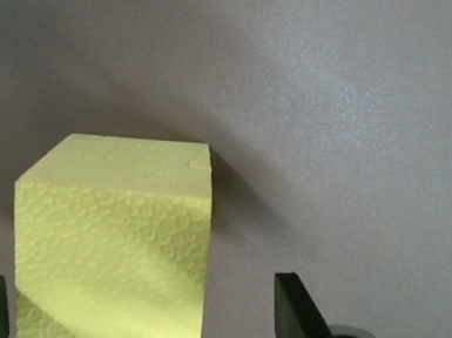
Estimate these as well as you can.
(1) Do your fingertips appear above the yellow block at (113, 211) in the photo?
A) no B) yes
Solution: A) no
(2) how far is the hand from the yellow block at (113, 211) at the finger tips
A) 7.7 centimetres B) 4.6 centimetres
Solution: B) 4.6 centimetres
